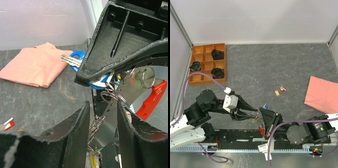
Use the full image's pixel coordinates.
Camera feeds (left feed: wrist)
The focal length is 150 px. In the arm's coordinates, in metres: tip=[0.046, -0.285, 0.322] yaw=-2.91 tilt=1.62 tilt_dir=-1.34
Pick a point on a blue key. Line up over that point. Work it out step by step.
Blue key: at (76, 56)
Going straight down, the gripper lands at: (103, 103)
Error right in the picture ≈ -0.026 m
Error up in the picture ≈ 0.040 m
Picture right, in the arm's axes = (cos(yaw), sin(yaw)) = (cos(-2.91), sin(-2.91)) = (-0.973, -0.230)
Picture up, in the arm's axes = (-sin(yaw), cos(yaw)) = (0.230, -0.973)
Move = error right × picture right + error up × picture up = -0.026 × (-0.973, -0.230) + 0.040 × (0.230, -0.973) = (0.034, -0.033) m
New position = tip + move = (0.046, -0.285) + (0.034, -0.033) = (0.080, -0.318) m
Length of the move = √(0.034² + (-0.033)²) = 0.047 m
Lined up before the move (within 0.02 m)? 0.047 ≥ 0.02, so no
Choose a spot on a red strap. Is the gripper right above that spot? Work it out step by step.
Red strap: at (152, 99)
Going straight down, the gripper lands at: (103, 103)
Error right in the picture ≈ 0.065 m
Error up in the picture ≈ 0.034 m
Picture right, in the arm's axes = (cos(yaw), sin(yaw)) = (cos(-2.91), sin(-2.91)) = (-0.973, -0.230)
Picture up, in the arm's axes = (-sin(yaw), cos(yaw)) = (0.230, -0.973)
Move = error right × picture right + error up × picture up = 0.065 × (-0.973, -0.230) + 0.034 × (0.230, -0.973) = (-0.055, -0.048) m
New position = tip + move = (0.046, -0.285) + (-0.055, -0.048) = (-0.009, -0.333) m
Length of the move = √((-0.055)² + (-0.048)²) = 0.073 m
Lined up (within 0.02 m)? 0.073 ≥ 0.02, so no
